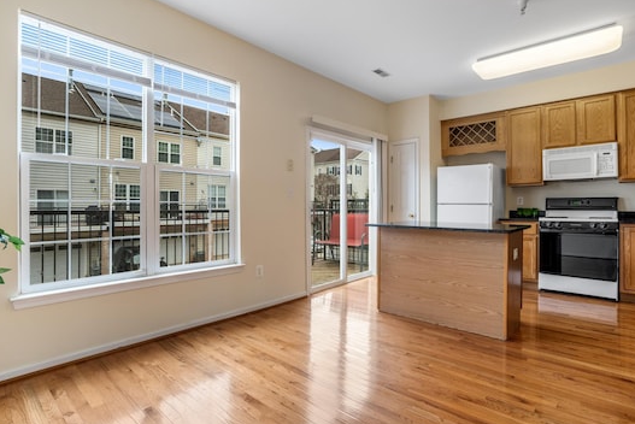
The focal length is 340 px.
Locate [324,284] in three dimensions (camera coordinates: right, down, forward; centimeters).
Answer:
(10, 96, 451)

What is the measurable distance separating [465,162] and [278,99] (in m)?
3.20

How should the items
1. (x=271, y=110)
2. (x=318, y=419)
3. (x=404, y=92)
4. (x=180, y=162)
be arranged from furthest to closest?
1. (x=404, y=92)
2. (x=271, y=110)
3. (x=180, y=162)
4. (x=318, y=419)

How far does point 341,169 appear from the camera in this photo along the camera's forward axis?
4797 mm

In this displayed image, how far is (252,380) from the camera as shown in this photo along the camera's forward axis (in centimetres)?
216

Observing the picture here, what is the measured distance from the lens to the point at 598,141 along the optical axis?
13.1 feet

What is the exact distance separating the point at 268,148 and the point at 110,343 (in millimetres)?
2220

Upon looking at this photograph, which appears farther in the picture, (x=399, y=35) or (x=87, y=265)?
(x=399, y=35)

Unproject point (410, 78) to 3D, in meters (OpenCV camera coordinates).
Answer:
(1.22, -1.74, 4.45)

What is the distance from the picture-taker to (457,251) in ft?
9.74

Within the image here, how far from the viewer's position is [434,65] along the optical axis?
403 cm

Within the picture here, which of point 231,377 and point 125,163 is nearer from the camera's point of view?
point 231,377

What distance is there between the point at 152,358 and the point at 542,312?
360cm

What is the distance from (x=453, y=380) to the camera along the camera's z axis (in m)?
2.09

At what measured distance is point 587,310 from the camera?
3.47m

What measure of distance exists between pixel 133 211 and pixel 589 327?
13.3ft

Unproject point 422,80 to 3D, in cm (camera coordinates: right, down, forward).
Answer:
(139, -174, 449)

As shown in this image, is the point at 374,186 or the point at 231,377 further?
the point at 374,186

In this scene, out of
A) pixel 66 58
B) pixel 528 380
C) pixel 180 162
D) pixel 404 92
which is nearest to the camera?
pixel 528 380

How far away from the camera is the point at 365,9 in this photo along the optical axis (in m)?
2.91

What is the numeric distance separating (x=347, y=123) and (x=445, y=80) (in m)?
1.39

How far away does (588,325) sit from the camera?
9.86 ft

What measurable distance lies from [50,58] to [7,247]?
4.21 feet
